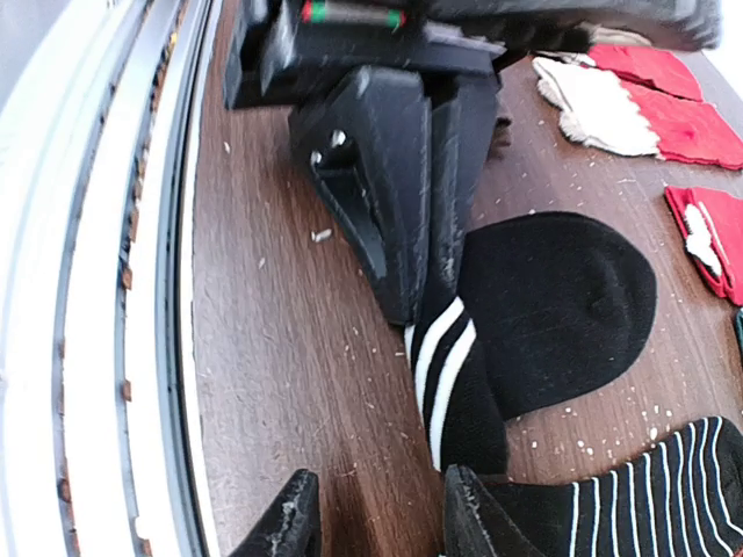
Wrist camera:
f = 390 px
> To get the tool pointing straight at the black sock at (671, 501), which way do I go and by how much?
right by 0.130 m, down by 0.054 m
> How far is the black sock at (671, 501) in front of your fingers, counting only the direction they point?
0.009 m
